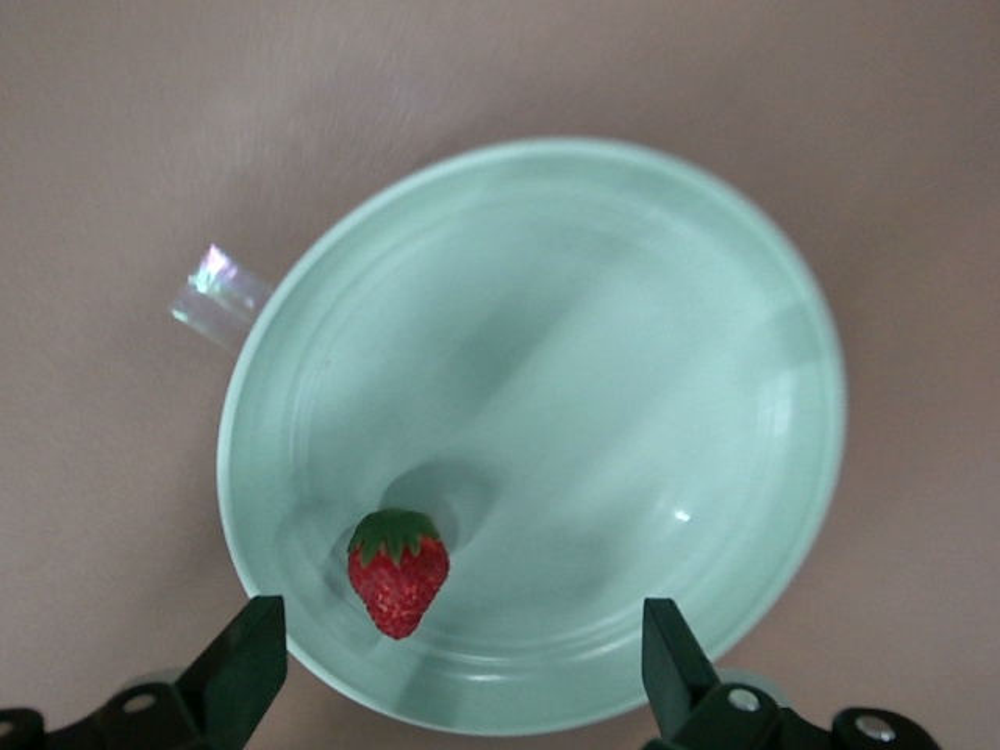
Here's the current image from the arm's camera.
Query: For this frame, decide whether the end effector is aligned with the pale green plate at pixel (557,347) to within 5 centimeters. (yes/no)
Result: no
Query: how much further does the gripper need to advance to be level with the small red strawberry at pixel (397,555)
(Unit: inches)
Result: 0.7 inches
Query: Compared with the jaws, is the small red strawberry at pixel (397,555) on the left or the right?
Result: left
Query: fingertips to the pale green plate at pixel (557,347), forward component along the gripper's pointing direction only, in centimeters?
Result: 4.2 centimeters
